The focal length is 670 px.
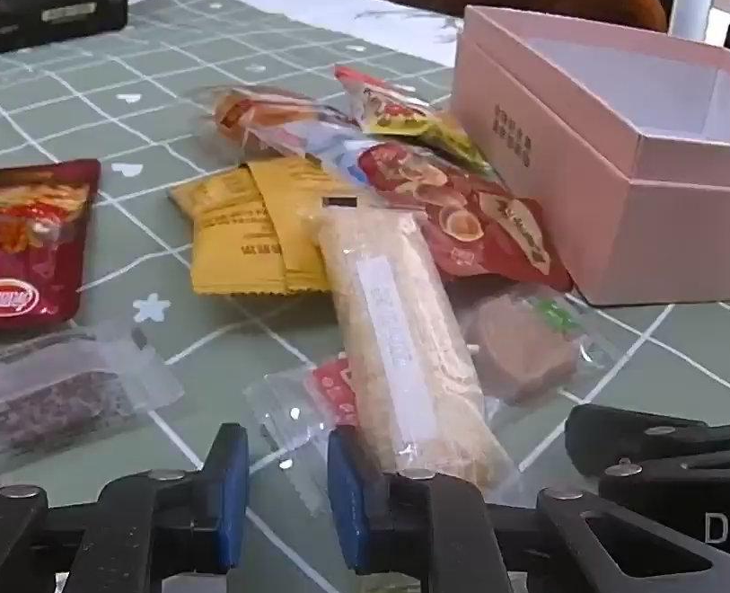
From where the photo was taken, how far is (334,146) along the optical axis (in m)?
0.272

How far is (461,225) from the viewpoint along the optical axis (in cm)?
24.0

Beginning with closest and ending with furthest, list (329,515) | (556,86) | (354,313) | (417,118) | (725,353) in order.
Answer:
(329,515) → (354,313) → (725,353) → (556,86) → (417,118)

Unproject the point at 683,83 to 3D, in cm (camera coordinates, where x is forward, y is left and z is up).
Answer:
(40.8, -22.2, 14.3)

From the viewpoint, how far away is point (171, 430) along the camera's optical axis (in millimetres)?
178

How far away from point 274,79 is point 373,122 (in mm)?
145

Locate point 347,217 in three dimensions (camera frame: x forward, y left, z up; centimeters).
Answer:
(21.2, 0.5, 2.5)

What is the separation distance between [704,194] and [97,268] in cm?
22.4

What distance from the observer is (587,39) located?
15.08 inches

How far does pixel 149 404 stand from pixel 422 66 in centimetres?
37.5

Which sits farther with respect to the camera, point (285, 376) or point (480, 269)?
point (480, 269)

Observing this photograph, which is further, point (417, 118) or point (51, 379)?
point (417, 118)

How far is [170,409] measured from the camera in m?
0.184

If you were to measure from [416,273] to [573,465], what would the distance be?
7.2 centimetres

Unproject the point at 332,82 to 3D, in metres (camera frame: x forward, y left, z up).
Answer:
(0.434, 0.020, 0.143)

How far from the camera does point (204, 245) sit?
0.210m

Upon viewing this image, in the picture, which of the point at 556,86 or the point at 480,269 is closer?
the point at 480,269

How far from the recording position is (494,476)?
0.156m

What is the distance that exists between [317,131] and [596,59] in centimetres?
21.3

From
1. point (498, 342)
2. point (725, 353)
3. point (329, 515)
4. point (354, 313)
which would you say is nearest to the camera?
point (329, 515)

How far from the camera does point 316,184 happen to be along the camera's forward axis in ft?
0.807

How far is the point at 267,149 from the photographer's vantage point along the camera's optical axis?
0.303 m

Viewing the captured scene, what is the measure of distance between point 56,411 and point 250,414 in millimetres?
55
